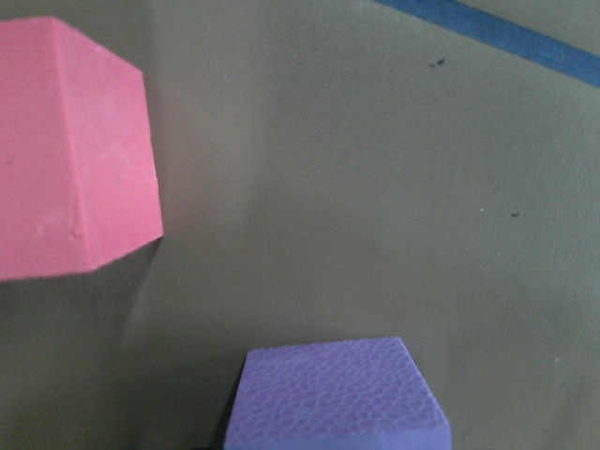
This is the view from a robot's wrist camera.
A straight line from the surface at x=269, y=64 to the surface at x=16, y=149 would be 0.091 metres long.
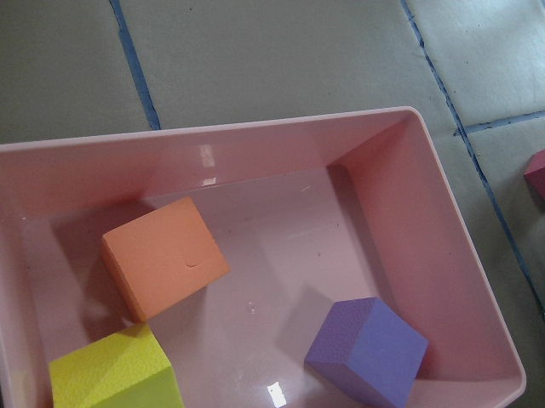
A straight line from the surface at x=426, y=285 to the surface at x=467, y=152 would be 0.239 metres long.
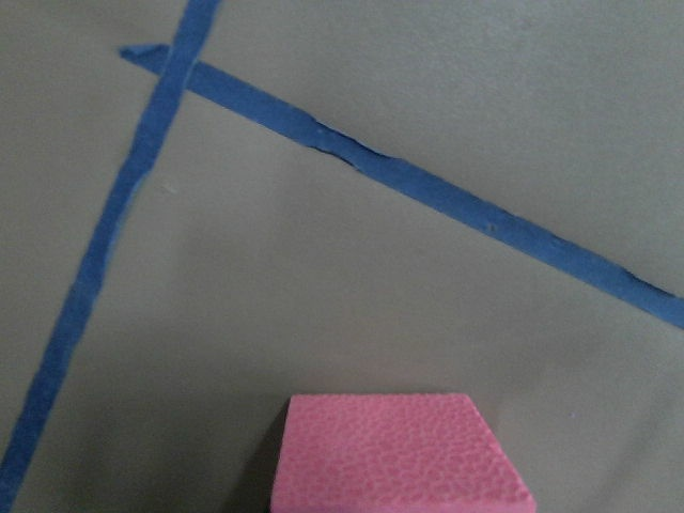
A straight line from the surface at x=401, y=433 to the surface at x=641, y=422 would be 0.095 metres long.
